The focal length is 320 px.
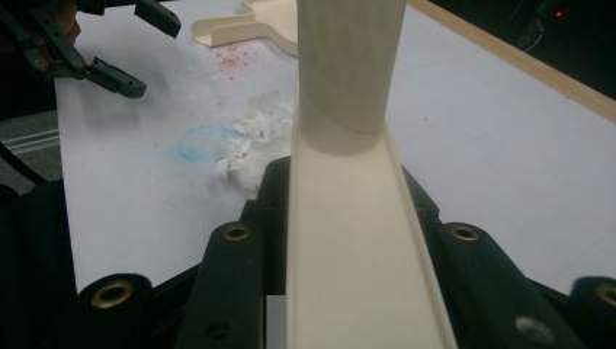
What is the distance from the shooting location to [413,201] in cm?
8.5

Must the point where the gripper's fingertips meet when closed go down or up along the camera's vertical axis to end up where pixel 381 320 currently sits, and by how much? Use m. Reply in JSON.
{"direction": "down", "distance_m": 0.022}

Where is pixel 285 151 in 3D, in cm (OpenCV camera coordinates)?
(-1.8, -1.8, 26.2)

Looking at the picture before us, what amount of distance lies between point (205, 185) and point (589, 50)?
1894 mm

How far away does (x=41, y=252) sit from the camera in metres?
0.24

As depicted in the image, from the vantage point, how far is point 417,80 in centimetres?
35.8

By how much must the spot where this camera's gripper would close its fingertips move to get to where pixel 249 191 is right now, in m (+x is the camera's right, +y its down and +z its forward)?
(-0.052, 0.006, 0.122)

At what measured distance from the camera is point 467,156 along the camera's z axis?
281 mm

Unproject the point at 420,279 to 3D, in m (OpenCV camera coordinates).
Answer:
(0.024, 0.022, 0.066)

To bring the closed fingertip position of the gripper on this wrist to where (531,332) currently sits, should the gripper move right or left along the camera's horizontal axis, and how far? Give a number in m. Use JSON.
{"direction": "right", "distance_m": 0.025}

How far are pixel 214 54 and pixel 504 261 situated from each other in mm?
363

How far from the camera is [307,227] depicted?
0.08m

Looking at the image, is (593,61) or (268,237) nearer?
(268,237)

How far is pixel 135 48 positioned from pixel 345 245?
0.38 metres

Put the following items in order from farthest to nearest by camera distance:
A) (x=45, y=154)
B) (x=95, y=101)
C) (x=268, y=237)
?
(x=45, y=154)
(x=95, y=101)
(x=268, y=237)

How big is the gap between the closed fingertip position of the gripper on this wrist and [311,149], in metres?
0.03

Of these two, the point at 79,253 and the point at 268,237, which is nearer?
the point at 268,237

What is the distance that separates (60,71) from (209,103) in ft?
0.37

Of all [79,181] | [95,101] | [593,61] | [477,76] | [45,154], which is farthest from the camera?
[593,61]

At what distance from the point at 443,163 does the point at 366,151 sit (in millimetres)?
205

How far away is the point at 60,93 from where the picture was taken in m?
0.29

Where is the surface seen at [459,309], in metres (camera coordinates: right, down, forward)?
(0.029, 0.025, 0.059)

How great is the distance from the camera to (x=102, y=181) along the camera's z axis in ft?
0.76

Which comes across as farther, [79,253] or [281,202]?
[79,253]

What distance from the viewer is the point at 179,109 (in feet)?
0.95

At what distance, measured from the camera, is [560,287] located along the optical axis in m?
0.20

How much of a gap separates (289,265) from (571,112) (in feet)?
1.34
